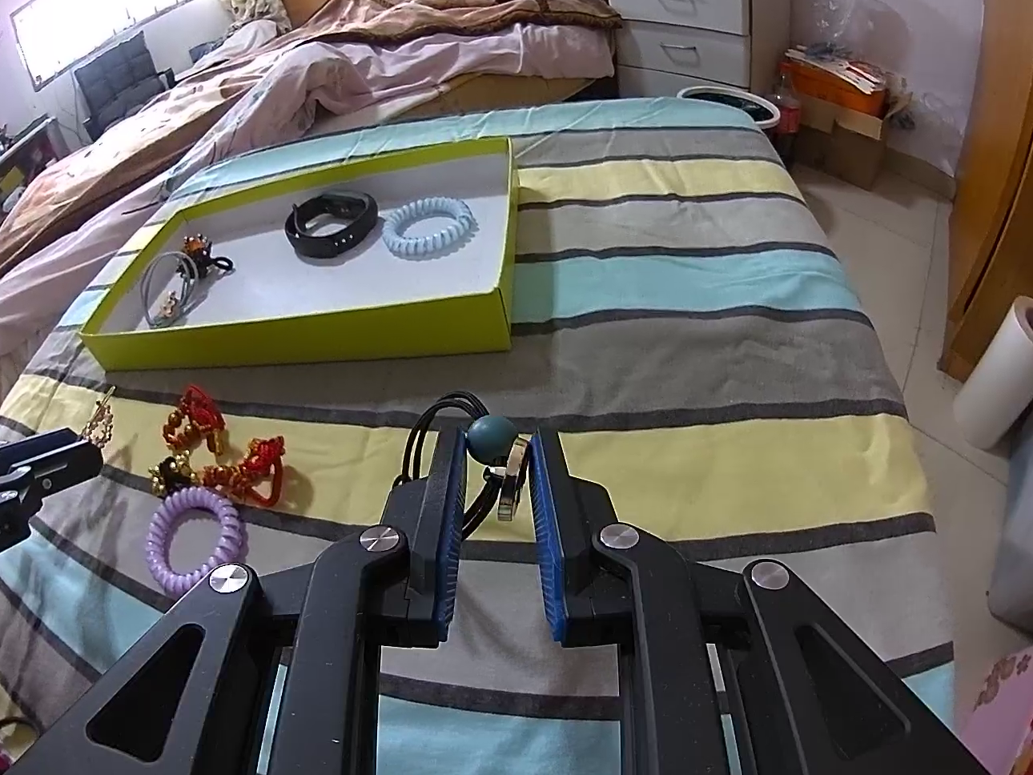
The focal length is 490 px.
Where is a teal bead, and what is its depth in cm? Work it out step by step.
Location: (489, 438)
Edges: (480, 462), (499, 415)
Size in pixels = sqrt((499 - 480)^2 + (462 - 415)^2) = 51 px
Actual size ≈ 1.3 cm
Distance from the camera = focal length * actual size / size in pixels = 490 * 1.3 / 51 = 12.5 cm
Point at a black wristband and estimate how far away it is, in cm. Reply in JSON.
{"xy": [356, 206], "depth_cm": 30.4}
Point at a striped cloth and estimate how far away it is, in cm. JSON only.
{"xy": [694, 336], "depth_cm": 19.5}
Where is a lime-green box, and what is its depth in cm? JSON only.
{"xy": [432, 300], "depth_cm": 19.1}
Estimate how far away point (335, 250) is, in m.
0.28
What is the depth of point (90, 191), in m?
0.67
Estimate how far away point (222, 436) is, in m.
0.20
